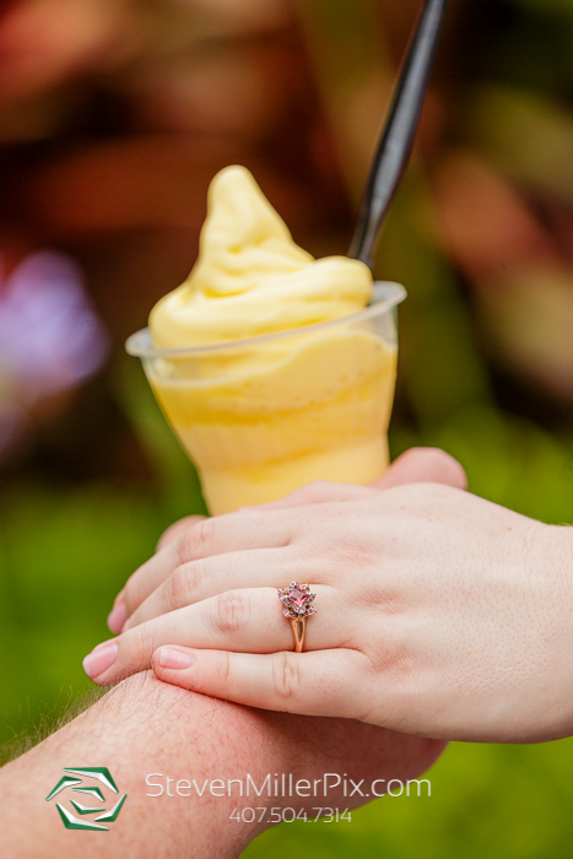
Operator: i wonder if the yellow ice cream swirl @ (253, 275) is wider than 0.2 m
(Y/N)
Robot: N
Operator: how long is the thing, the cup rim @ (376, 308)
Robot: About 0.099 m, I think.
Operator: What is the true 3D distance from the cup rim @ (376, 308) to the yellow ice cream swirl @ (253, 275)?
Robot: Around 0.042 m.
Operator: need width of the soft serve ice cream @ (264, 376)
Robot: Best guess: 0.078 m.
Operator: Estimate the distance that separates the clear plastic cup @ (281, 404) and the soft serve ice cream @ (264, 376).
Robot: About 0.012 m.
